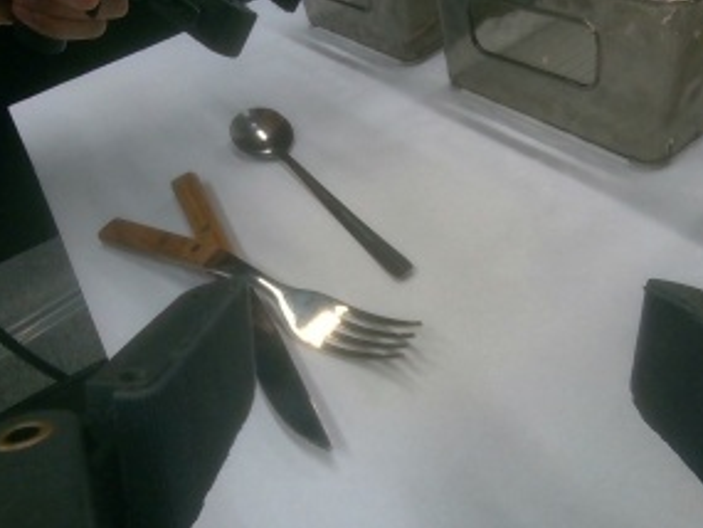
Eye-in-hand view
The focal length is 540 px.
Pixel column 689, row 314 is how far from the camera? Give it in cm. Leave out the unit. 7.9
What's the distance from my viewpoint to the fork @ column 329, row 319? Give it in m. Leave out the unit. 0.225
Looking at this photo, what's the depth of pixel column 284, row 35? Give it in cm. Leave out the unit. 46.1
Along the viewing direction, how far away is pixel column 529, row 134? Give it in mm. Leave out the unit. 281
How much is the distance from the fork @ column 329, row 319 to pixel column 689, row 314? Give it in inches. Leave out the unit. 6.3
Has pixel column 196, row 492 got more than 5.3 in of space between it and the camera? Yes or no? no
